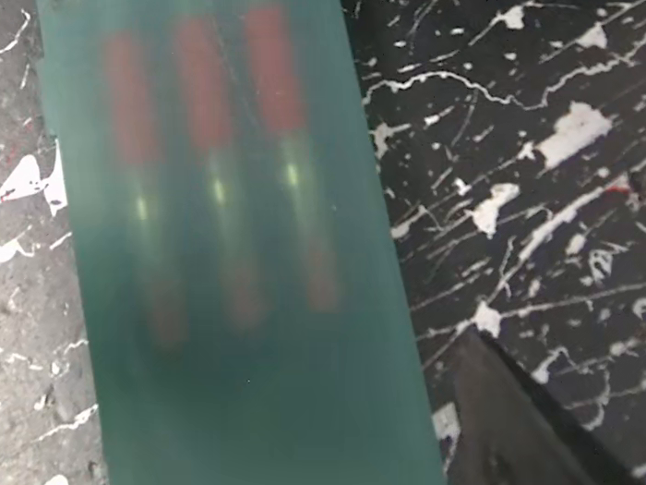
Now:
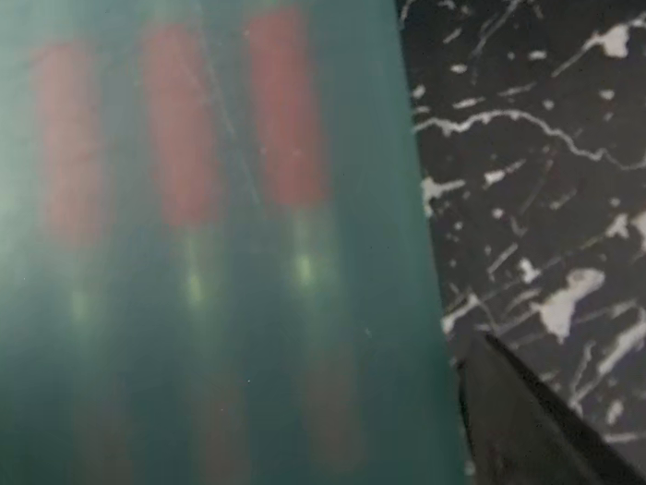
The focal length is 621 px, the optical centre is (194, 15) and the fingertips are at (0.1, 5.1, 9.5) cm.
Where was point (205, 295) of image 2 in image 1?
[225, 193]
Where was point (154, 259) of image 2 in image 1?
[190, 170]
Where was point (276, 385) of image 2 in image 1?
[276, 250]
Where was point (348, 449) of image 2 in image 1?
[328, 294]
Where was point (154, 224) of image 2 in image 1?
[189, 147]
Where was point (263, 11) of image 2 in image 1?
[252, 3]
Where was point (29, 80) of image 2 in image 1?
[102, 58]
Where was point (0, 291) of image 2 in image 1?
[90, 197]
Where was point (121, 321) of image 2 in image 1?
[170, 212]
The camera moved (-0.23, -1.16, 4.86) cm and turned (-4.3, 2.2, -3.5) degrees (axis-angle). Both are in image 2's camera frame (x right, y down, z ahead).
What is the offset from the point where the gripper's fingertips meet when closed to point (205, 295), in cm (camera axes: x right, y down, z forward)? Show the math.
Match in image 1: (225, 193)
Lens distortion: small
With the camera's turn undone = (225, 193) rotated by (4.3, -2.2, 3.5) degrees = (191, 144)
Shift in y = 144 − 295 = -151 px
Pixels from centre = 144 − 15 = 129 px
Depth = (focal length × move down − pixels from centre × move ahead) / shift = (621 × (-1.16) − 129 × 4.86) / (-151) = (-720.36 − 626.94) / (-151) = -1347.3 / (-151) = 8.9 cm
Right of the camera ≈ 0.2 cm
Down from the camera ≈ 3.8 cm
From the fingertips = (right, down, depth) − fingertips = (0.2, 3.8, 8.9) − (0.1, 5.1, 9.5) = (0.1, -1.3, -0.6) cm
Between the fingers? maybe
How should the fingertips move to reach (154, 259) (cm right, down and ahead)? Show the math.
Match in image 1: (190, 170)
Lens distortion: small
With the camera's turn undone = (190, 170) rotated by (4.3, -2.2, 3.5) degrees = (158, 120)
Shift in y = 120 − 259 = -139 px
Pixels from centre = 120 − 15 = 105 px
Depth = (focal length × move down − pixels from centre × move ahead) / shift = (621 × (-1.16) − 105 × 4.86) / (-139) = (-720.36 − 510.3) / (-139) = -1230.66 / (-139) = 8.9 cm
Right of the camera ≈ -0.6 cm
Down from the camera ≈ 3.2 cm
From the fingertips = (right, down, depth) − fingertips = (-0.6, 3.2, 8.9) − (0.1, 5.1, 9.5) = (-0.7, -1.9, -0.6) cm
Between the fingers? no
